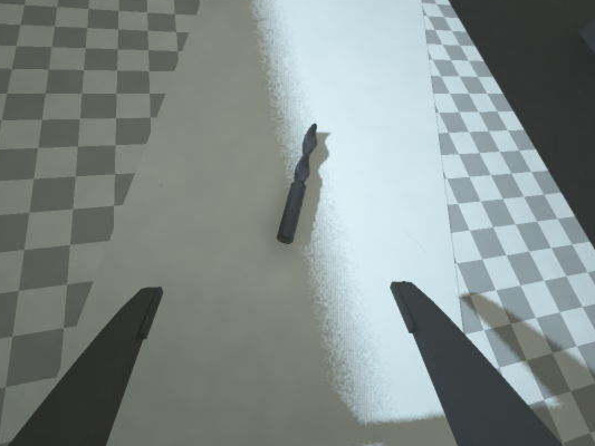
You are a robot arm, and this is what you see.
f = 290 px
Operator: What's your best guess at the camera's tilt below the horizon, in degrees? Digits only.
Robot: 64
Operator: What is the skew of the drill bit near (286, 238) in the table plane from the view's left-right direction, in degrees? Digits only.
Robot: 77
